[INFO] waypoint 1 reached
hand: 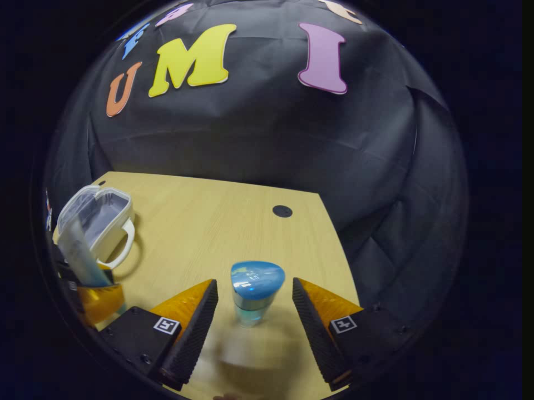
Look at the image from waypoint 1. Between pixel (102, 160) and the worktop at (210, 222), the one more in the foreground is the worktop at (210, 222).
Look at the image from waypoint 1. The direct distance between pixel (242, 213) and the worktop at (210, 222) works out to 9 cm.
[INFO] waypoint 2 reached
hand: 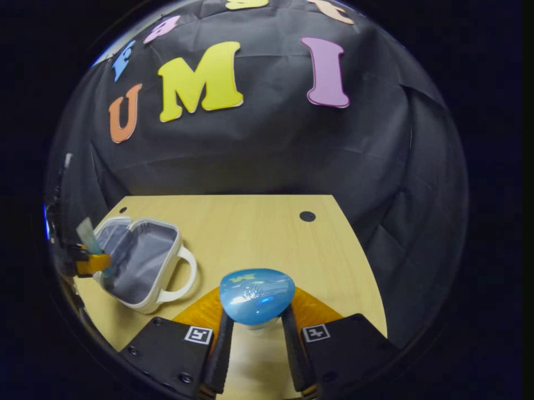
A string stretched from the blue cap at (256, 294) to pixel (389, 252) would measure 97 cm.
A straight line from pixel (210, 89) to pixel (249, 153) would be 32 cm long.
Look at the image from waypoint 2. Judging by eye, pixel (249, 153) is 65 cm from the camera.
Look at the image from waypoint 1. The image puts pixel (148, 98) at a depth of 48 cm.
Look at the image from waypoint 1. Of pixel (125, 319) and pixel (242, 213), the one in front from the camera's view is pixel (125, 319).
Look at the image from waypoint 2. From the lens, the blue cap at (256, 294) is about 9 cm away.
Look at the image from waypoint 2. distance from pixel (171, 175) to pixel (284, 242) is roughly 57 cm
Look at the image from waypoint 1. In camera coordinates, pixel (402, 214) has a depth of 63 cm.
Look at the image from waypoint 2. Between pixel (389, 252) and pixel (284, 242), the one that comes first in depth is pixel (284, 242).
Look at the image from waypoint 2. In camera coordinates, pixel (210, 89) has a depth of 52 cm.
